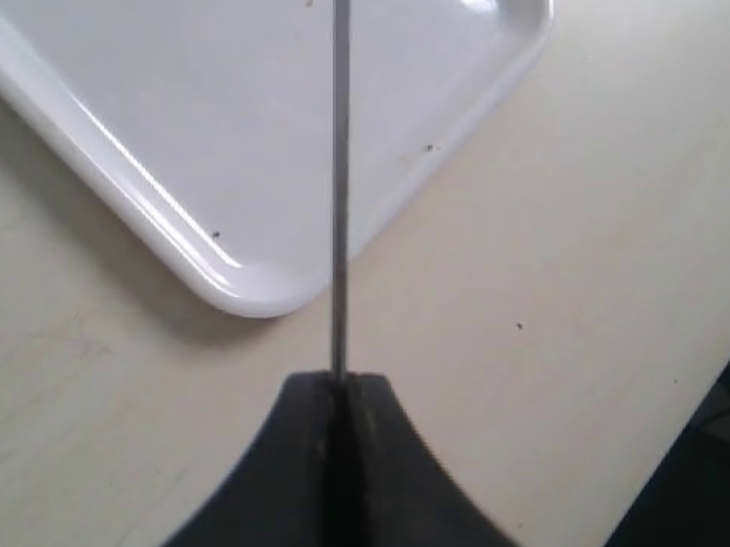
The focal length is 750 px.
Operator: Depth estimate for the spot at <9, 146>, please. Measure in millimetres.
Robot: 226 mm.
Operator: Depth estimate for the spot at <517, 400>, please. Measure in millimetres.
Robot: 300 mm.
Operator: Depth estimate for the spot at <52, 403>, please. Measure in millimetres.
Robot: 227 mm.
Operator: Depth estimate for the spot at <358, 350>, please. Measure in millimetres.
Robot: 272 mm.
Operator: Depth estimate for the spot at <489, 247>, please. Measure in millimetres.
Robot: 300 mm.
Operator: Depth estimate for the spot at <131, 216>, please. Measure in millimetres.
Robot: 233 mm.
